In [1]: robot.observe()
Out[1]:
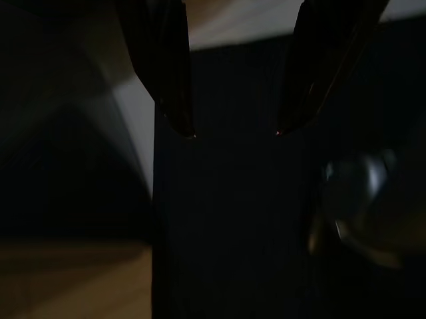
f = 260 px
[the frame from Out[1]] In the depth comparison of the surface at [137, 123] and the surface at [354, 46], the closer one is the surface at [354, 46].
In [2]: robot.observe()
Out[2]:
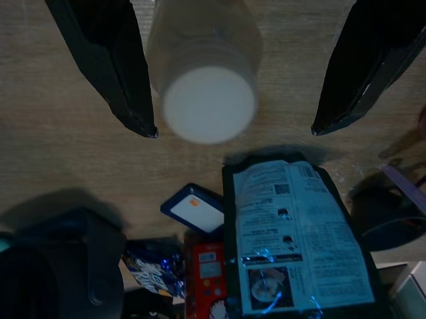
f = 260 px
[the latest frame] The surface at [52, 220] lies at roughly 355 millimetres from the camera.
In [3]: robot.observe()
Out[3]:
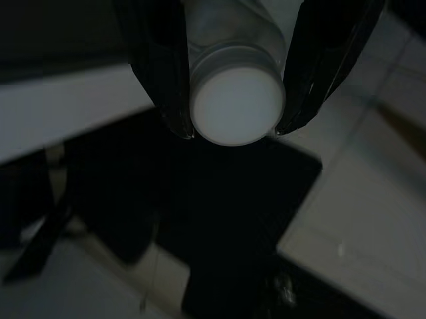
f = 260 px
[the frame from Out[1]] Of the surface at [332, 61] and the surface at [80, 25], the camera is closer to the surface at [332, 61].
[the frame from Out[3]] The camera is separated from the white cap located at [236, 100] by 83 millimetres.
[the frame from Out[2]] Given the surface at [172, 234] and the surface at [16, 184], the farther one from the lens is the surface at [172, 234].
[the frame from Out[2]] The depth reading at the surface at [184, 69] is 71 millimetres.
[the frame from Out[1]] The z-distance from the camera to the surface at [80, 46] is 931 millimetres.
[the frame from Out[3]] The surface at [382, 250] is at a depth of 929 millimetres.
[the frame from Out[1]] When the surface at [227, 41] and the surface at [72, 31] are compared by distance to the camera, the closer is the surface at [227, 41].
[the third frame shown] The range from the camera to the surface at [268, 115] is 87 millimetres.
